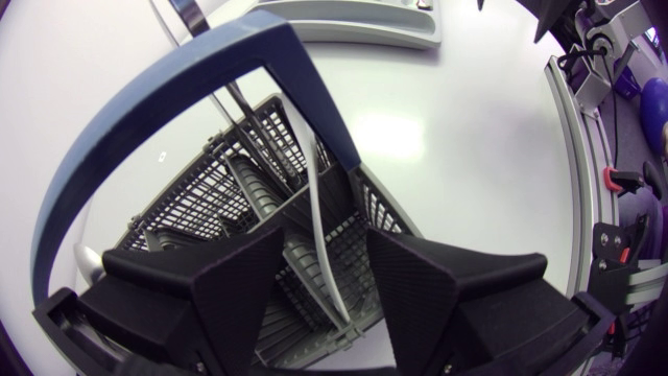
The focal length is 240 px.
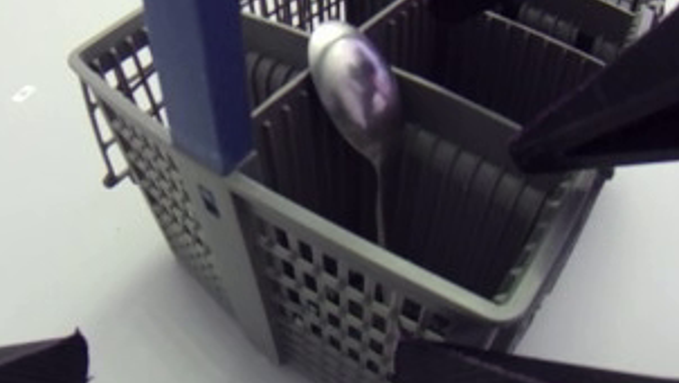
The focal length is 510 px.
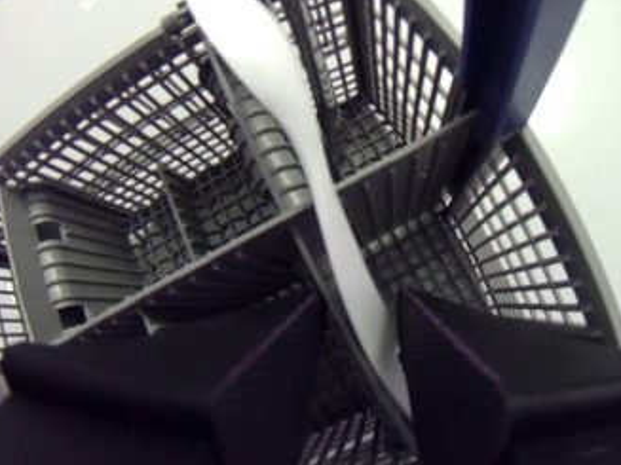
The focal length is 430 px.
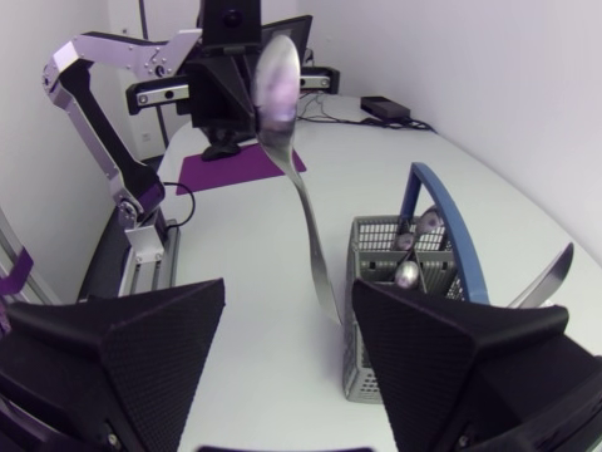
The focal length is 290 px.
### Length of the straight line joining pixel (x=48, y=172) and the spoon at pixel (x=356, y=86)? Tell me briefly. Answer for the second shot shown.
Just about 9.1 inches.

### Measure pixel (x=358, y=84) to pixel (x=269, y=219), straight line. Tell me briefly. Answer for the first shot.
approx 9.1 inches

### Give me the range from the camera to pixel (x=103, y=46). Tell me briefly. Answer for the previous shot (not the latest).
10.8 inches, roughly.

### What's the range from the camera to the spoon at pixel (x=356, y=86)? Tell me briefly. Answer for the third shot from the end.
It's roughly 5.1 inches from the lens.

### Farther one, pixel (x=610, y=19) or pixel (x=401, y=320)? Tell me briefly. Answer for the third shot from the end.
Pixel (x=610, y=19) is the more distant one.

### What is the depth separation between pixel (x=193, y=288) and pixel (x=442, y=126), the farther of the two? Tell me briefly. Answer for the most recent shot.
My estimate is 32.9 inches.

